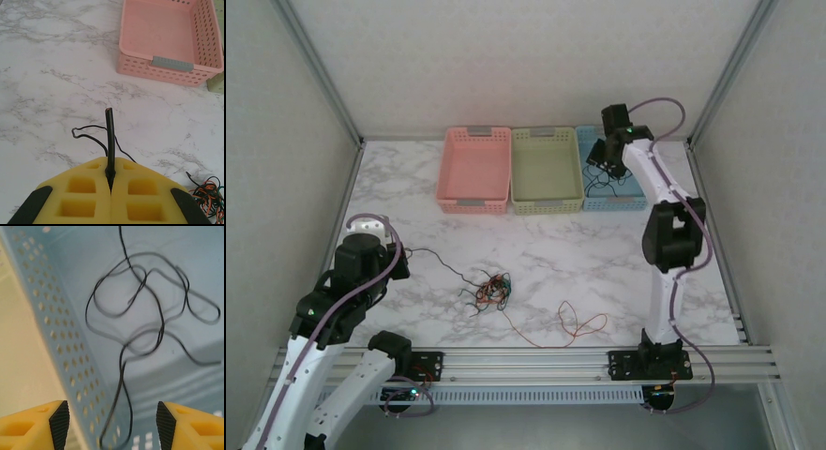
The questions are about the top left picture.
### Looking at this photo, what's the depth of the surface at <20, 24>?
A. 148.9 cm
B. 22.5 cm
C. 42.3 cm
D. 79.4 cm
C

### Quick one: depth of the surface at <70, 40>?
A. 195.0 cm
B. 417.1 cm
C. 42.7 cm
D. 91.2 cm
C

### Which is closer to where the photo was taken from, the surface at <214, 51> or the pink basket at <166, 42>?
A. the surface at <214, 51>
B. the pink basket at <166, 42>
A

### Compare the depth of the surface at <178, 63> and the surface at <126, 13>. Which is farther?
A. the surface at <178, 63>
B. the surface at <126, 13>
B

### Straight-line distance, the surface at <26, 152> to the pink basket at <166, 42>?
A. 25.1 cm
B. 41.2 cm
B

### Can you measure the surface at <70, 40> to the surface at <20, 24>?
A. 21.1 cm
B. 12.5 cm
B

### Tell me how far into the scene the surface at <136, 192> sits, measured from the camera.
A. 7.4 cm
B. 4.5 cm
A

### i need the depth for the surface at <26, 152>
A. 9.8 cm
B. 17.5 cm
C. 31.3 cm
C

